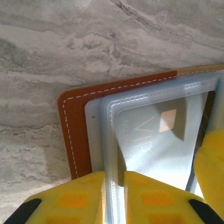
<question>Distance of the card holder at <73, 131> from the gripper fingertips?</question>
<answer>roughly 36 mm</answer>
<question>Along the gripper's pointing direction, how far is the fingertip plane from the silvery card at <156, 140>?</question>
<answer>roughly 8 mm</answer>
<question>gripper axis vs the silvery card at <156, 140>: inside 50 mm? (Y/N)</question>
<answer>Y</answer>
